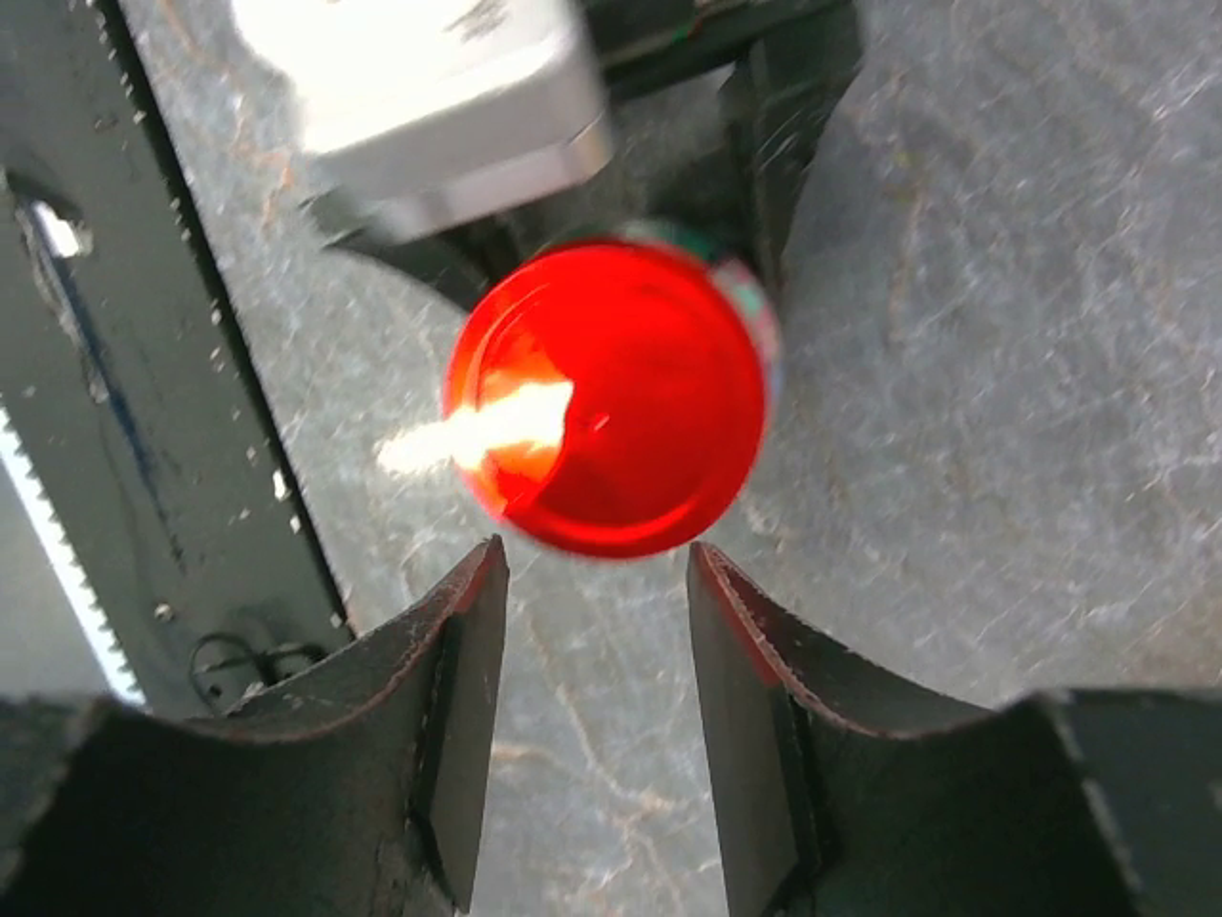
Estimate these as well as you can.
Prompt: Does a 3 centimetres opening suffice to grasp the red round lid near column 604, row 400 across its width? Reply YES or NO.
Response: NO

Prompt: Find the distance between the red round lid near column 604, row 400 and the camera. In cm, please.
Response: 14.1 centimetres from the camera.

